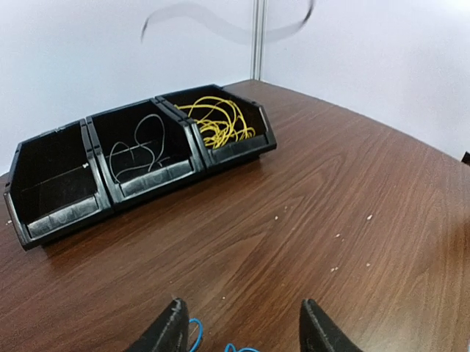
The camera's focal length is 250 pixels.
1. How far forward of the tool tip is the black three-section bin at x=92, y=168, along the tool axis? Report lengths in mm.
159 mm
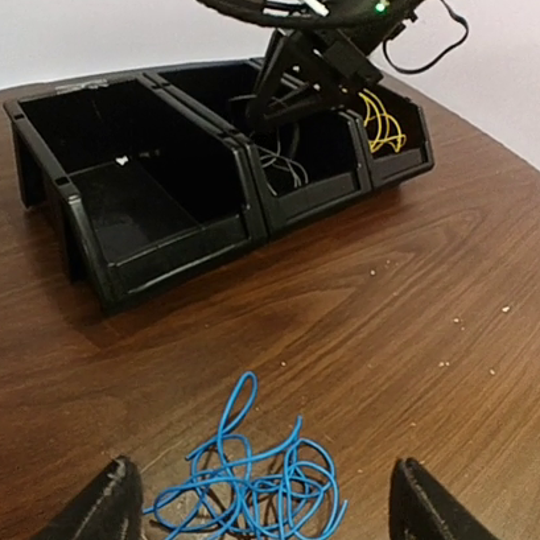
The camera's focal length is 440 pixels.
2. How far forward of the tool tip is the black three-section bin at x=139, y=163, along the tool axis? Report lengths in mm.
315 mm
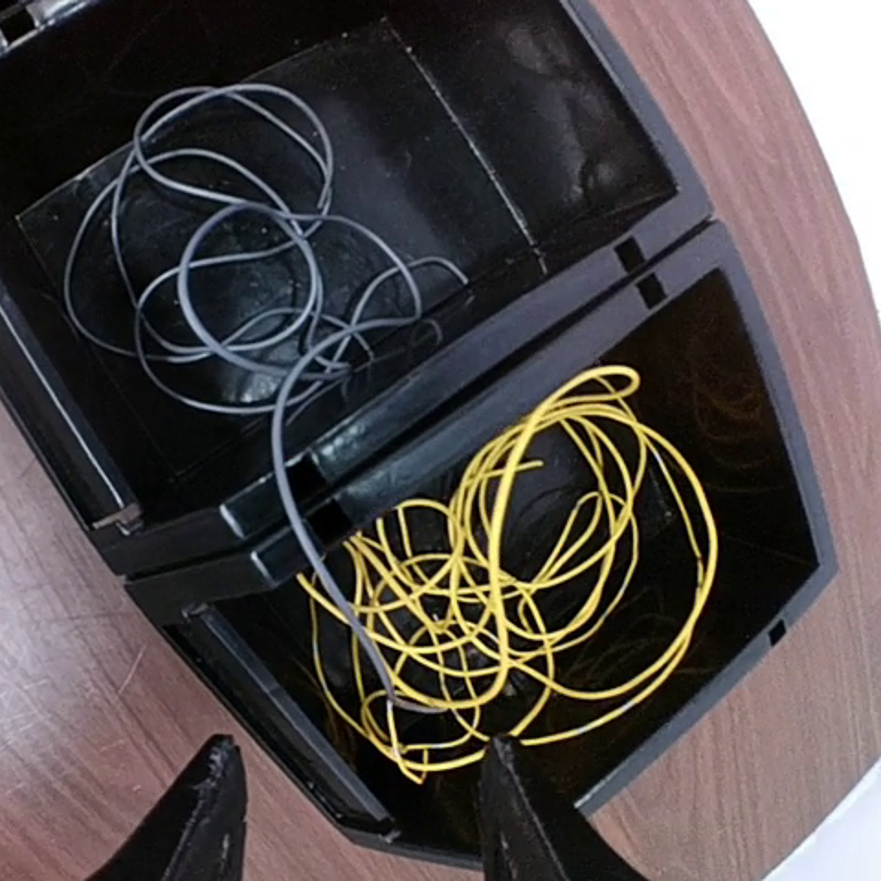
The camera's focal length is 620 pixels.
3. How far forward of the tool tip is the black three-section bin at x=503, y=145, along the tool axis? Report lengths in mm.
144 mm
